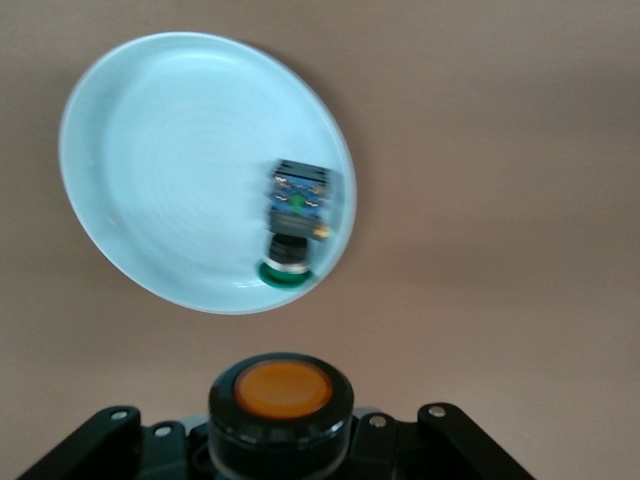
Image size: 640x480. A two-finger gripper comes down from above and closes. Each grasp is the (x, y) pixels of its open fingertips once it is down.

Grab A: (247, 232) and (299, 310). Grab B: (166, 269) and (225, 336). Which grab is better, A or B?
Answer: A

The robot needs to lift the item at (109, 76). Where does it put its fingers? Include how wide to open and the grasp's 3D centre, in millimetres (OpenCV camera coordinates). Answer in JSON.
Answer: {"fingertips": [[250, 225], [319, 290]], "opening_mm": 69, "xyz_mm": [-26, 10, 275]}

